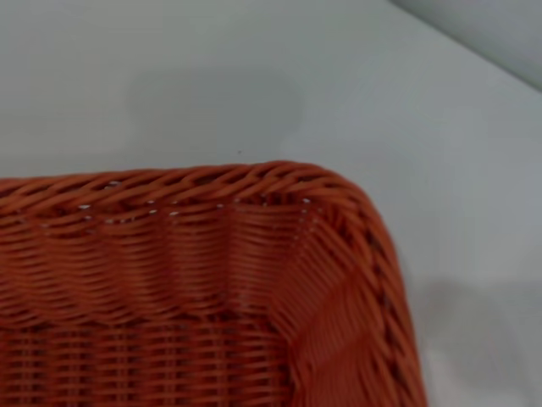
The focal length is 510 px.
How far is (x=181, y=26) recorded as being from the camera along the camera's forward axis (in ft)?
1.04

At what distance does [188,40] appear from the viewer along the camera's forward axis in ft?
1.04

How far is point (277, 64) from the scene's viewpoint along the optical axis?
1.030 feet

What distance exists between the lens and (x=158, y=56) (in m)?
0.31

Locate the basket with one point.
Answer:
(212, 281)

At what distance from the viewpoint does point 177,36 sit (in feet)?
1.04

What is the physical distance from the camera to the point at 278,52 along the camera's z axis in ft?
1.04

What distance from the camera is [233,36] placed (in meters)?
0.32

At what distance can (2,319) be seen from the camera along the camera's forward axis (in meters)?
0.24
